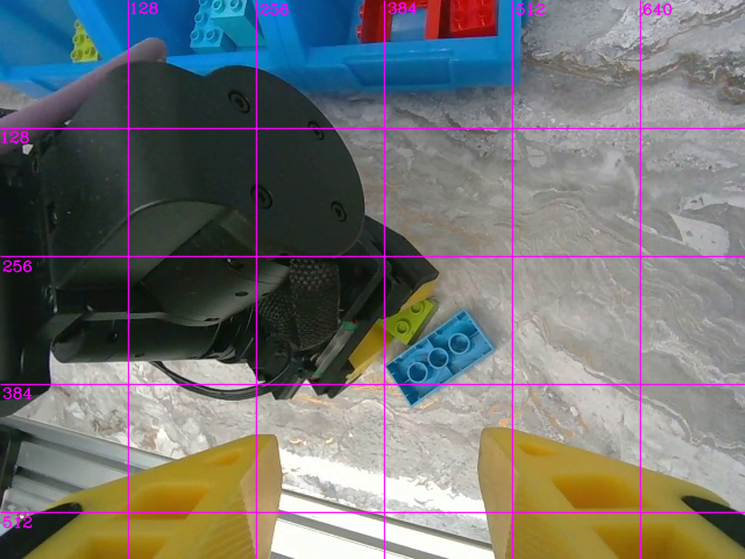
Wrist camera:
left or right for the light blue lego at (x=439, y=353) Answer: Right.
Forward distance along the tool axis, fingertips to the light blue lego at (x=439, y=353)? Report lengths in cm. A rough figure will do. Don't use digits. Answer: Seventeen centimetres.
